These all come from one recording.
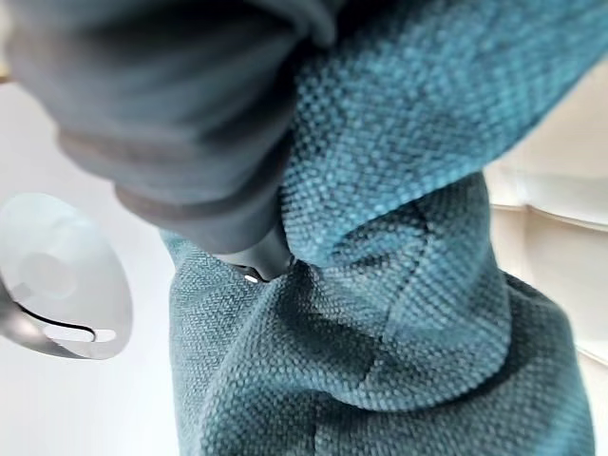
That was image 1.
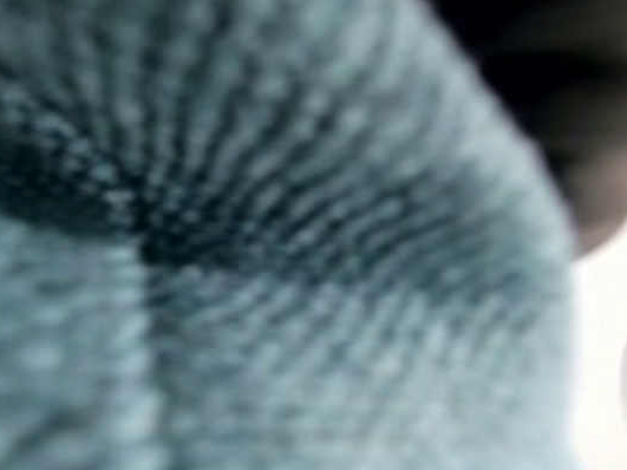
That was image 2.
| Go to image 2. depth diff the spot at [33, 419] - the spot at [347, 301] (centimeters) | -3.3 |
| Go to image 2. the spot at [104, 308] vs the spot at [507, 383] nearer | spot at [104, 308] |
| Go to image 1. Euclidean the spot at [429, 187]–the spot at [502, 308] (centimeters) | 3.5 |
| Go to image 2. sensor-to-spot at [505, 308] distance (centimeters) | 7.2 |
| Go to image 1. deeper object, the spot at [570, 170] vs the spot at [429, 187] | spot at [570, 170] |
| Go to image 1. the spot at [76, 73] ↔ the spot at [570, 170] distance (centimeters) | 50.3 |
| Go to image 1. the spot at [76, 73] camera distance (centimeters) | 4.3 |
